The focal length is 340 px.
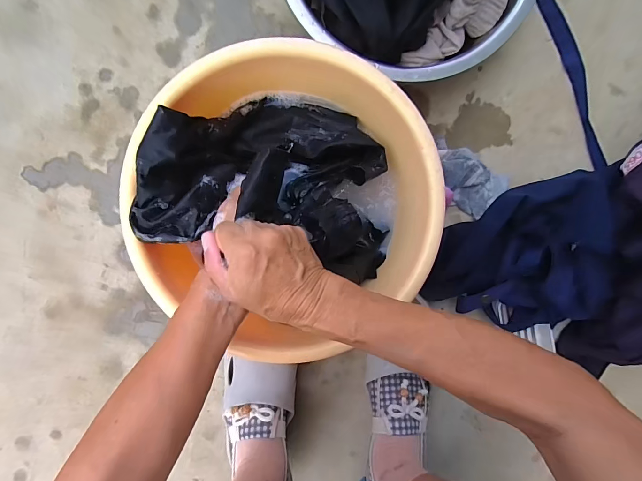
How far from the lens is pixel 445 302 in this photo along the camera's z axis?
0.547 metres

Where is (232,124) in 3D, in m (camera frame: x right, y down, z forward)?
(-0.113, -0.147, 0.431)

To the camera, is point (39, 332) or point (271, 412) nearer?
point (271, 412)

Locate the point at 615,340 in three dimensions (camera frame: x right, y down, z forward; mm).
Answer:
(416, 141, 481)

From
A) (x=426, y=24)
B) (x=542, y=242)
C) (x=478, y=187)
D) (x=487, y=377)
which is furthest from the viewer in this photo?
(x=478, y=187)

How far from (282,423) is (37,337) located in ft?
1.316

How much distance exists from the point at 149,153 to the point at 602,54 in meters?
0.675

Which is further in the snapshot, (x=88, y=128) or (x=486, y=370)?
(x=88, y=128)

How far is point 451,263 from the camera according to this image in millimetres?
499

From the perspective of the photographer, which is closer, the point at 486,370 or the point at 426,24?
the point at 486,370

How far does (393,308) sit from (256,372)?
285mm

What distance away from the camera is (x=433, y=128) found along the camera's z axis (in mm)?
520

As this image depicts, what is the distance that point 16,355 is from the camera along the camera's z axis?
524 millimetres

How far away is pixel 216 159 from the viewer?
403mm

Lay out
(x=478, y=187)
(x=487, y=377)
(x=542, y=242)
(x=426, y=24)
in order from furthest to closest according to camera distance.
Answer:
(x=478, y=187), (x=542, y=242), (x=426, y=24), (x=487, y=377)

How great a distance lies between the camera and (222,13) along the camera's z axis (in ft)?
1.610

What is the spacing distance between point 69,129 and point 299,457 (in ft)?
2.037

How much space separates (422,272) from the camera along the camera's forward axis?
0.409 meters

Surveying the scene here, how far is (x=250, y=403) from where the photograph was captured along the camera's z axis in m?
0.474

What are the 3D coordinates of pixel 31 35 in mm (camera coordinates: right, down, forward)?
(-409, -289, 480)

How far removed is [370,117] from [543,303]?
36.0 centimetres

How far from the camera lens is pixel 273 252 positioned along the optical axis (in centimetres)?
28.6

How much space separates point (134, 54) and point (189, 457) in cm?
63.2
